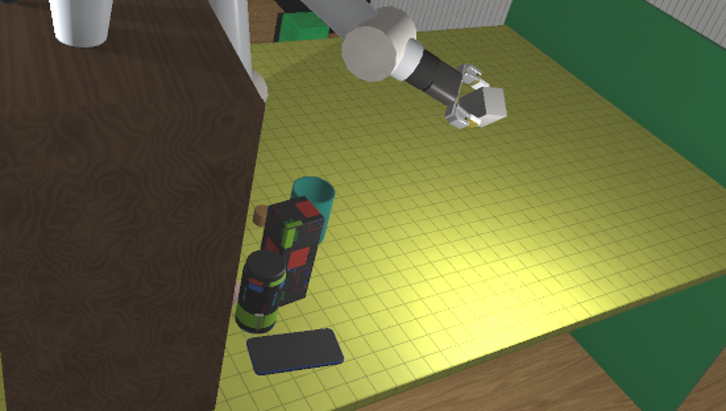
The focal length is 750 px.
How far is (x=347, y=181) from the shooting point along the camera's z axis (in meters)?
1.707

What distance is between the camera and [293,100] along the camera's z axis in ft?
6.320

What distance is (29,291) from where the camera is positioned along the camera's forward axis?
0.865 meters

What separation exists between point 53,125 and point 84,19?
14.5 cm

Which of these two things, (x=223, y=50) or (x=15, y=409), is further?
(x=15, y=409)

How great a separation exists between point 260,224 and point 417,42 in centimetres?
47.7

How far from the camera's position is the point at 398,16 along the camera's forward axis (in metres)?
1.360

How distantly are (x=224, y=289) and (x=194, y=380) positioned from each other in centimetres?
18.7

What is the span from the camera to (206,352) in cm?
106.7

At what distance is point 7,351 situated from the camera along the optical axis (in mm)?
912

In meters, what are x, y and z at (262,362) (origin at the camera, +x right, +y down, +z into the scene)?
(-0.166, 0.261, 1.248)

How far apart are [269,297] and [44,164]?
54.7 cm

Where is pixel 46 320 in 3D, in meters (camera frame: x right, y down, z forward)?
(-0.386, 0.141, 0.905)

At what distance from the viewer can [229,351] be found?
4.140 feet

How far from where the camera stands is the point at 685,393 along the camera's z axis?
89.99 inches
